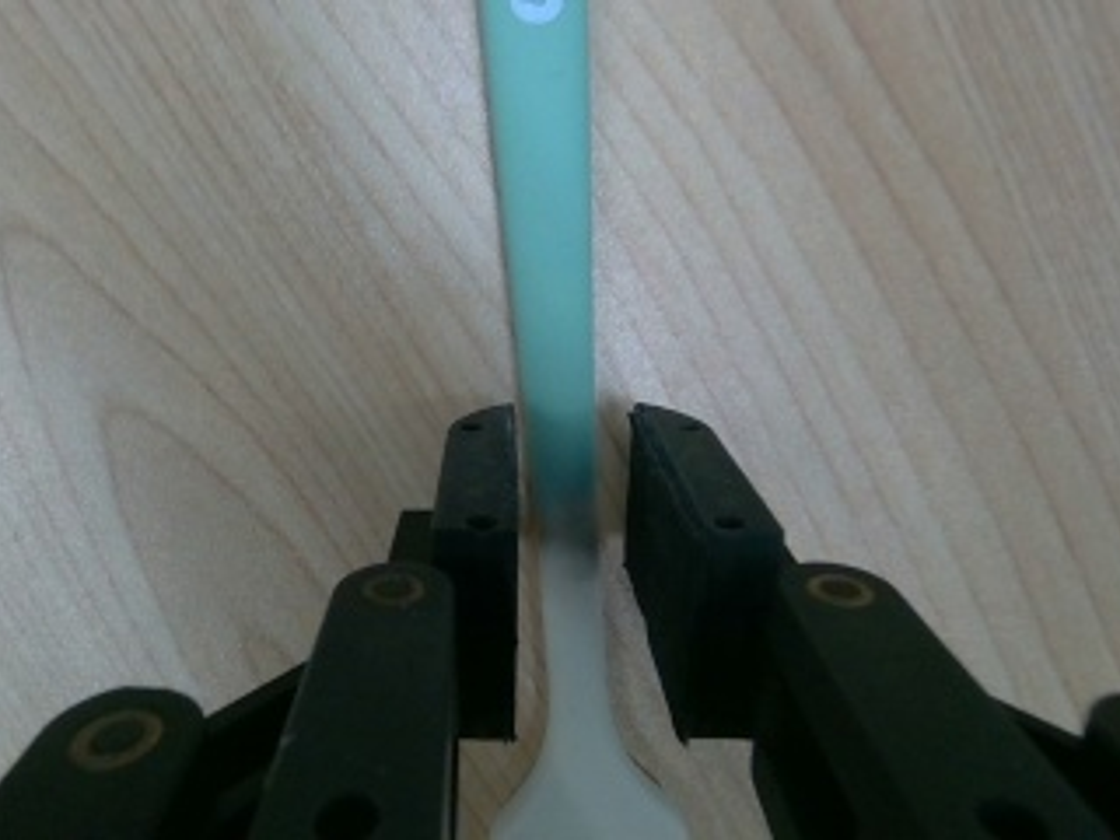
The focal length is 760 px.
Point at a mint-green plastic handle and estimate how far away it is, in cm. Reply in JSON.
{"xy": [554, 190], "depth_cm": 10.4}
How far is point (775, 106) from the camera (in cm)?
11.1
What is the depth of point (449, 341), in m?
0.112
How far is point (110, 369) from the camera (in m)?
0.110
